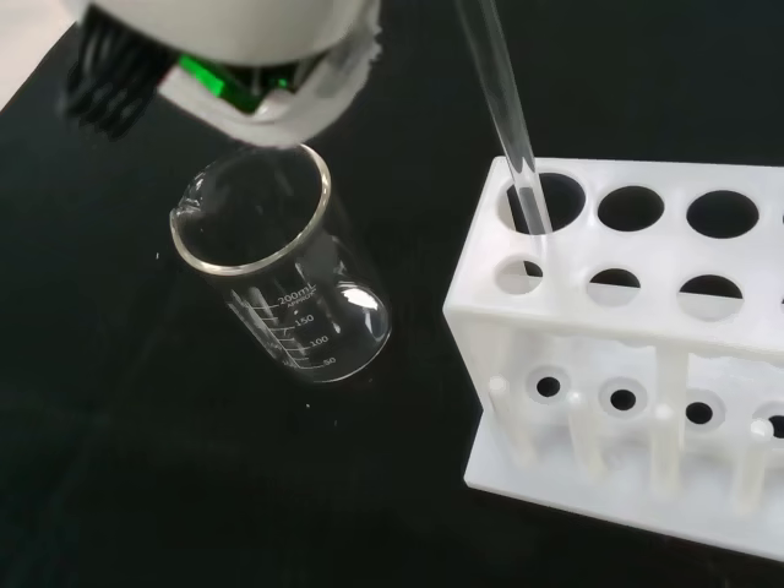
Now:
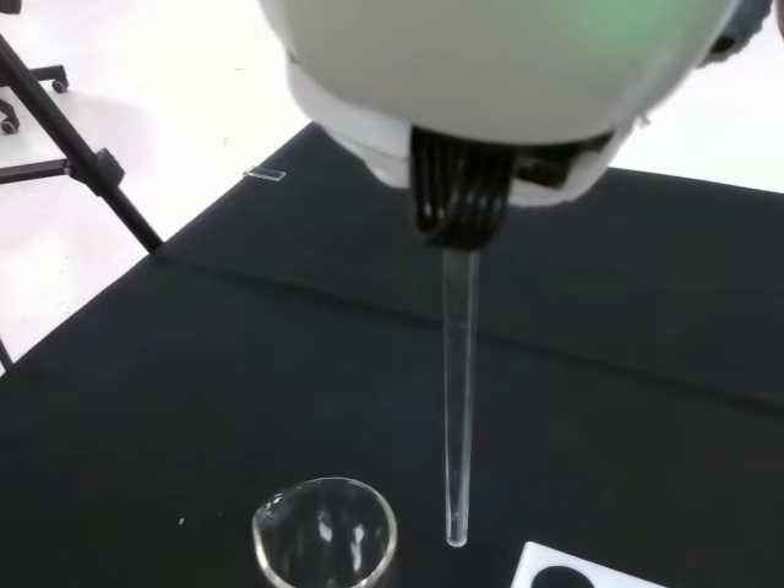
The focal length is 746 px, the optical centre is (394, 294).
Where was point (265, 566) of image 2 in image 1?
[187, 255]
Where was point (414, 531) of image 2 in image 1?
[406, 205]
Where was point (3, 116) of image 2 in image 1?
out of view
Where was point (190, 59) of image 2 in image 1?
out of view
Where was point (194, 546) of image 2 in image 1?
[176, 275]
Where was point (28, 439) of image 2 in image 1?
[1, 214]
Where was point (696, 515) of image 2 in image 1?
[746, 103]
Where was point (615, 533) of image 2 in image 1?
[643, 149]
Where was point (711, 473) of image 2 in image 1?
[764, 51]
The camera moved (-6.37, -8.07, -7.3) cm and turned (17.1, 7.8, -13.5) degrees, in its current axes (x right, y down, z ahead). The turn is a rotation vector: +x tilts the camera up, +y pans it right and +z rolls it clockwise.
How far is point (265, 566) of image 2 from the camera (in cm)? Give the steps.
In image 1: (187, 255)
Lens distortion: small
Corrected for the turn = (187, 255) rotated by (-17.1, -7.8, 13.5) degrees = (56, 419)
Shift in x = 56 - 265 = -209 px
Pixels from centre = 56 - 394 = -338 px
Depth = (focal length * move right - pixels from centre * move ahead) / shift = (746 * (-6.37) - (-338) * (-7.3)) / (-209) = (-4752.02 - 2467.4) / (-209) = -7219.42 / (-209) = 34.5 cm
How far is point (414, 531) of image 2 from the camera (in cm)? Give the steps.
In image 1: (406, 205)
Lens distortion: small
Corrected for the turn = (406, 205) rotated by (-17.1, -7.8, 13.5) degrees = (298, 421)
Shift in x = 298 - 414 = -116 px
Pixels from centre = 298 - 394 = -96 px
Depth = (focal length * move right - pixels from centre * move ahead) / shift = (746 * (-6.37) - (-96) * (-7.3)) / (-116) = (-4752.02 - 700.8) / (-116) = -5452.82 / (-116) = 47.0 cm
